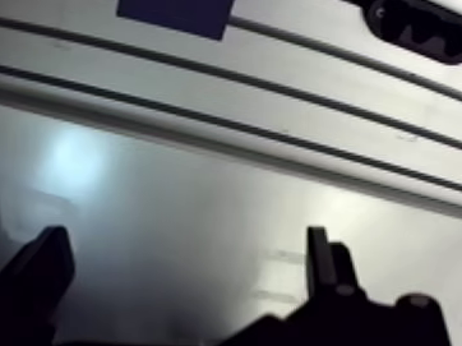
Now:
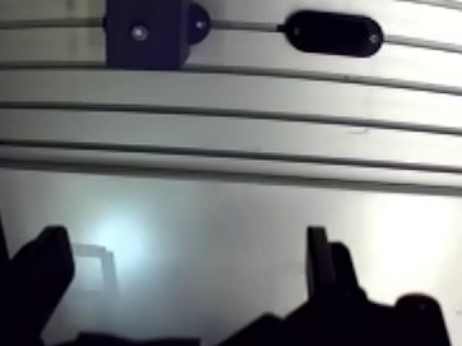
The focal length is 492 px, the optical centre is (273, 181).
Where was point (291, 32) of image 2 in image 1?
[371, 10]
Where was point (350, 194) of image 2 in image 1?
[367, 197]
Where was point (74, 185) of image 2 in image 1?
[42, 129]
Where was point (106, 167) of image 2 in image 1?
[86, 114]
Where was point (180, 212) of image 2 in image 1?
[170, 181]
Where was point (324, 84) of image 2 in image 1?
[387, 79]
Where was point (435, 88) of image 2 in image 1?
out of view
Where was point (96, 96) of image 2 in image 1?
[88, 26]
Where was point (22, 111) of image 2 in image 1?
out of view
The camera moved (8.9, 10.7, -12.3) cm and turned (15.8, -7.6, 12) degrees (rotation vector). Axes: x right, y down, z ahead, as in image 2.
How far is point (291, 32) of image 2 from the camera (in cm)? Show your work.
Same point in image 1: (371, 10)
Lens distortion: too large to triangulate
Depth ≈ 50.2 cm
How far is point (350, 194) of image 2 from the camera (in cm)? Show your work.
Same point in image 1: (367, 197)
Lens distortion: small
With the camera's turn undone = (367, 197) rotated by (-15.8, 7.6, -12) degrees = (459, 311)
Shift in y = 311 − 194 = 117 px
Pixels from centre = 311 − 181 = 130 px
Depth = (focal length × move down − pixels from centre × move ahead) ÷ shift = (492 × 10.7 − 130 × (-12.3)) ÷ 117 = (5264.4 − (-1599)) ÷ 117 = 6863.4 ÷ 117 = 58.7 cm
